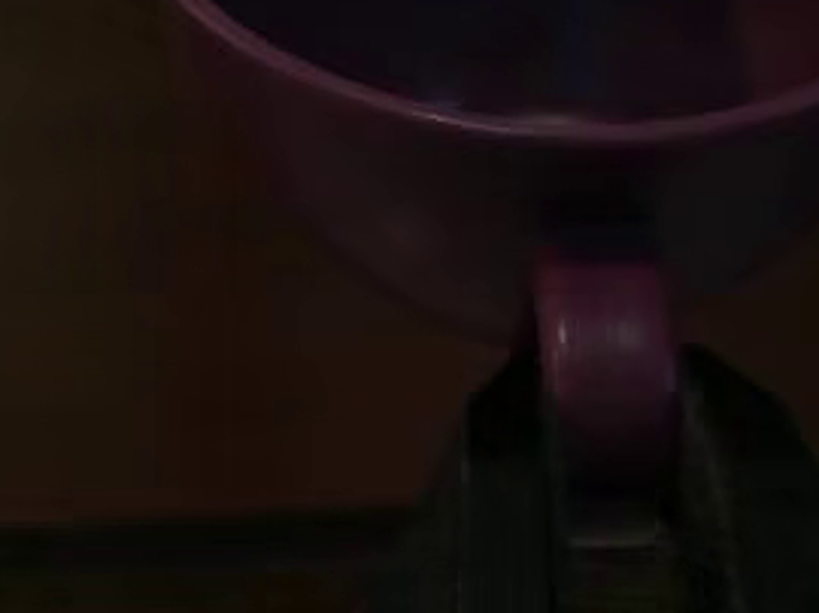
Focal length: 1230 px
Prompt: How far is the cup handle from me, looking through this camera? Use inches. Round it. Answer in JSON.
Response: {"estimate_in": 4}

